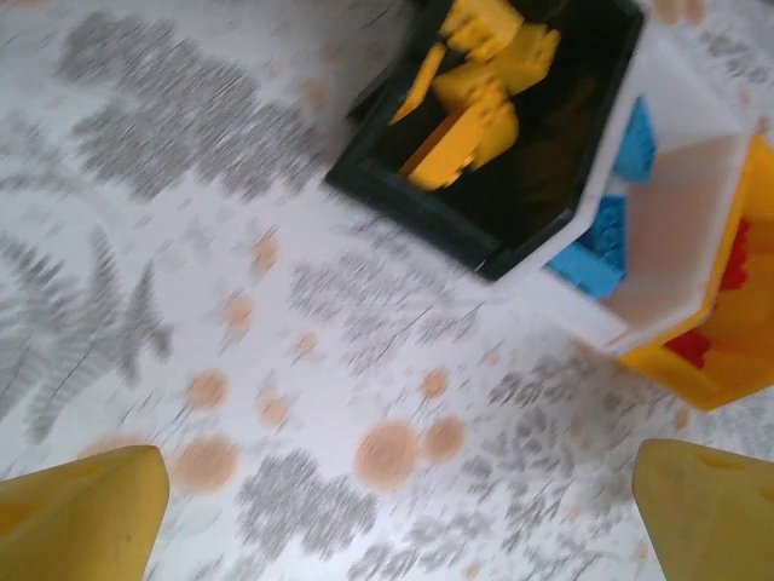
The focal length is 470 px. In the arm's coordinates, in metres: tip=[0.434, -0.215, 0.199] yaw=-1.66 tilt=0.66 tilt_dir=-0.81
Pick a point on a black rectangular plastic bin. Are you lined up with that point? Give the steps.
Black rectangular plastic bin: at (503, 208)
Spot straight below the gripper: (246, 364)
Offset right in the image ~ 0.152 m
Offset up in the image ~ 0.090 m
Image right, in the arm's axes = (cos(yaw), sin(yaw)) = (cos(-1.66), sin(-1.66)) = (-0.089, -0.996)
Image up, in the arm's axes = (-sin(yaw), cos(yaw)) = (0.996, -0.089)
Move = offset right * image right + offset up * image up = 0.152 * (-0.089, -0.996) + 0.090 * (0.996, -0.089) = (0.076, -0.159) m
New position = tip + move = (0.434, -0.215) + (0.076, -0.159) = (0.510, -0.374) m
Distance to move = sqrt(0.076**2 + (-0.159)**2) = 0.176 m
Lined up (within 0.02 m)? 0.176 >= 0.02, so no
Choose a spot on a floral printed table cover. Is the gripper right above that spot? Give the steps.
Floral printed table cover: at (360, 416)
Spot straight below the gripper: (246, 364)
Offset right in the image ~ 0.067 m
Offset up in the image ~ -0.037 m
Image right, in the arm's axes = (cos(yaw), sin(yaw)) = (cos(-1.66), sin(-1.66)) = (-0.089, -0.996)
Image up, in the arm's axes = (-sin(yaw), cos(yaw)) = (0.996, -0.089)
Move = offset right * image right + offset up * image up = 0.067 * (-0.089, -0.996) + (-0.037) * (0.996, -0.089) = (-0.043, -0.063) m
New position = tip + move = (0.434, -0.215) + (-0.043, -0.063) = (0.391, -0.278) m
Distance to move = sqrt((-0.043)**2 + (-0.063)**2) = 0.076 m
Lined up (within 0.02 m)? 0.076 >= 0.02, so no
